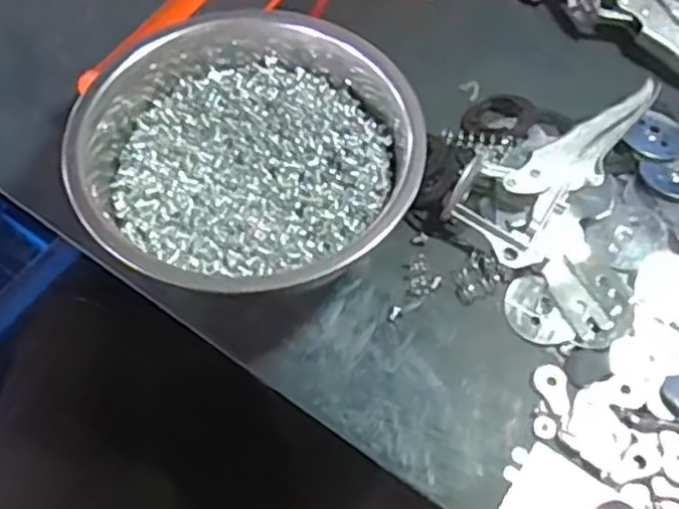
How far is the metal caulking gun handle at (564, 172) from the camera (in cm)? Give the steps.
Edge pixels: (649, 77), (511, 268)
Real span ≈ 14.6 cm
Span in pixels = √((649 − 511)² + (268 − 77)²) = 236 px
Focal length ≈ 750 px
Depth = focal length × real span / span in pixels = 750 × 14.6 / 236 = 46.4 cm
